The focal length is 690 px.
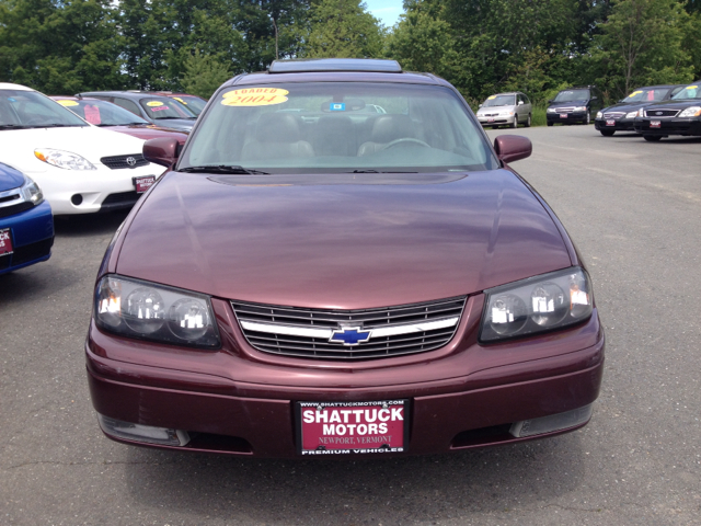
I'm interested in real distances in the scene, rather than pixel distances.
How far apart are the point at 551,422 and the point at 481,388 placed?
336 millimetres

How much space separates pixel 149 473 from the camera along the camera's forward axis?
8.38 ft

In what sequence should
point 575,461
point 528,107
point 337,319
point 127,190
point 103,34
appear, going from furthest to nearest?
point 103,34
point 528,107
point 127,190
point 575,461
point 337,319

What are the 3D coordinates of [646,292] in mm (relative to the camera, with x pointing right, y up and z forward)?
(2050, -201, 4785)

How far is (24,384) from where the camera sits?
338cm

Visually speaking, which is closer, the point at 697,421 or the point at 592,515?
the point at 592,515

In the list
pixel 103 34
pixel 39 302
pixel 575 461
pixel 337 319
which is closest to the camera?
pixel 337 319

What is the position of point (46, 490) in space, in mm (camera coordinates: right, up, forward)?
(-1074, -803, 2443)

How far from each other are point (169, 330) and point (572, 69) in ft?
167

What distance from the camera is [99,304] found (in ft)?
7.47

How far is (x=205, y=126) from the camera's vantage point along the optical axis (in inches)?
140

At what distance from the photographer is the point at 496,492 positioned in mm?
2418

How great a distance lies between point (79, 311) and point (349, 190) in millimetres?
2541

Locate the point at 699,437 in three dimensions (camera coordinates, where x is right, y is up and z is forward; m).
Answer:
(1.40, -0.70, 2.78)

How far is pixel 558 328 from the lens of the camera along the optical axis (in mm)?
2227

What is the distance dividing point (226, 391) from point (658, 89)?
2180cm

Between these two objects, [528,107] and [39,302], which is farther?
[528,107]

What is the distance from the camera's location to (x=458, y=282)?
2162mm

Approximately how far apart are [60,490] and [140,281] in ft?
2.80

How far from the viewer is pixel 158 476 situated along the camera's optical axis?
2539 mm

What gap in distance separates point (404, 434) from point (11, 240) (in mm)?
3526

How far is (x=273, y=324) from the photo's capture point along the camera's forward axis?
2.10 m

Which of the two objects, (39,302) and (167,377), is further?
(39,302)
